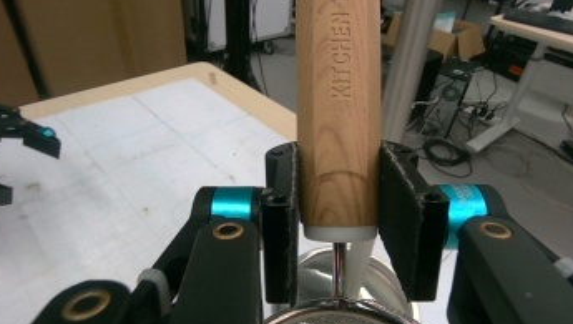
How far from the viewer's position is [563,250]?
1252mm

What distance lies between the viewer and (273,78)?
2206 mm

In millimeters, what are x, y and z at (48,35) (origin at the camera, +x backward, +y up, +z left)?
(-1600, 552, 1035)

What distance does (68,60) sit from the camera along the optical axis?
5.569 feet

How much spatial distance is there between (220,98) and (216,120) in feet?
0.253

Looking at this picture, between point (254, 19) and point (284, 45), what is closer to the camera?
point (254, 19)

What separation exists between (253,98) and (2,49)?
143.5 centimetres

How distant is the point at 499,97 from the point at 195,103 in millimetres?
2128

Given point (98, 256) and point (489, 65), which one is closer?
point (98, 256)

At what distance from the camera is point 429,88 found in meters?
1.712

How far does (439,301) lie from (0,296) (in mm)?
434

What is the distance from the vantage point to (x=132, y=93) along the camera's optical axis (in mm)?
714

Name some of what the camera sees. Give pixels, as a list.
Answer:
- small metal sieve (339,85)

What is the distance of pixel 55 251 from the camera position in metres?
0.399

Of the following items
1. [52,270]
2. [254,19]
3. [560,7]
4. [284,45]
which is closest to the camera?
[52,270]

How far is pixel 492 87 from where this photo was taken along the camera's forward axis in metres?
2.280

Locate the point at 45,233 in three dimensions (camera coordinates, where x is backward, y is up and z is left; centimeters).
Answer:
(-41.9, -8.1, 27.3)

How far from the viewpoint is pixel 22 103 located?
5.540 feet
